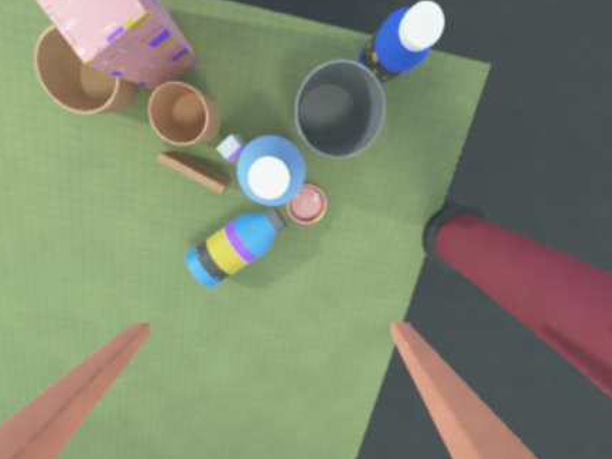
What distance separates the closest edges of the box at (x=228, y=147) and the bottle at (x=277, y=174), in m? 0.006 m
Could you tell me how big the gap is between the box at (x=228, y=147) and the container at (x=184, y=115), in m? 0.017 m
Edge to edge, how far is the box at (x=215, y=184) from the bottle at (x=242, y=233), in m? 0.035 m
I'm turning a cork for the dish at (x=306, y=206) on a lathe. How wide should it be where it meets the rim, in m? 0.045 m
